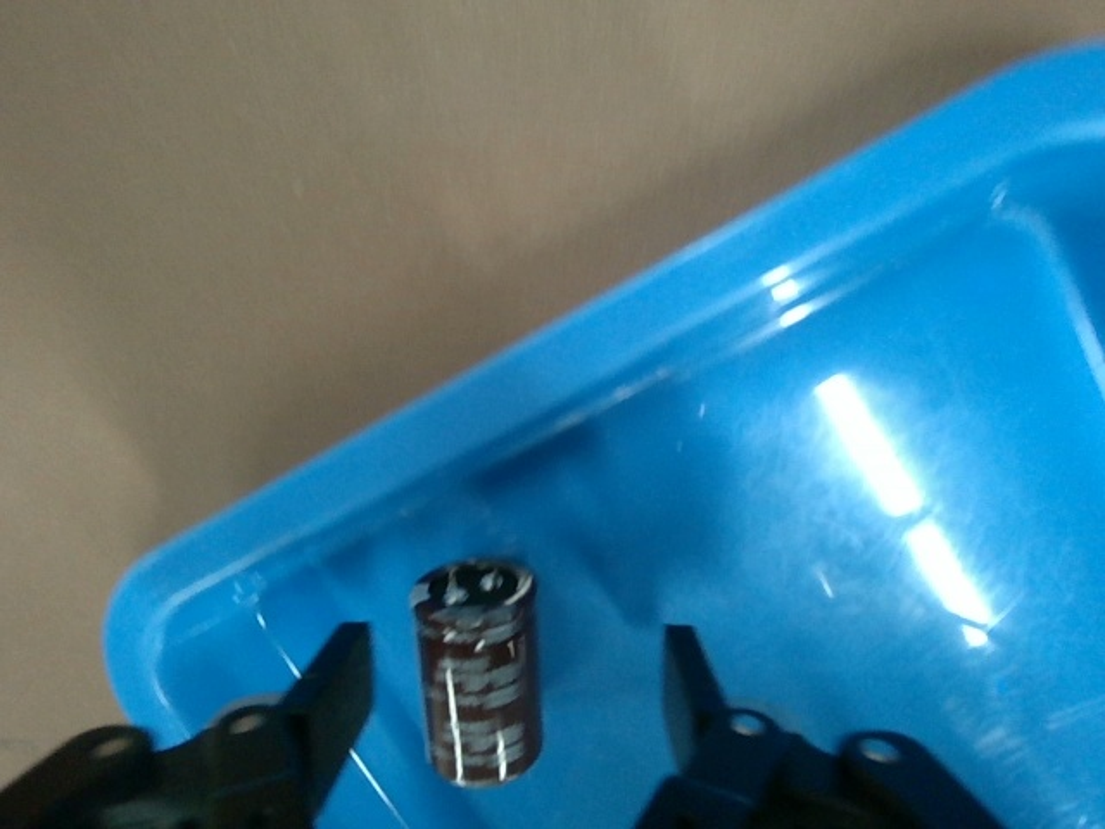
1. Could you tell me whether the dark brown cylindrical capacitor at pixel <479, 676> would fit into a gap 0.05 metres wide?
yes
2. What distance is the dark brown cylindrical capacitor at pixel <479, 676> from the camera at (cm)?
approx. 13.5 centimetres
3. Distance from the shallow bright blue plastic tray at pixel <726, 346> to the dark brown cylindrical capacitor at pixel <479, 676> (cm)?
approx. 8.7 centimetres
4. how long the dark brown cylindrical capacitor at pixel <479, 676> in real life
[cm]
approx. 4.7 centimetres
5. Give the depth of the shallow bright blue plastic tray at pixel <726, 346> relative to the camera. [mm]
approx. 148 millimetres
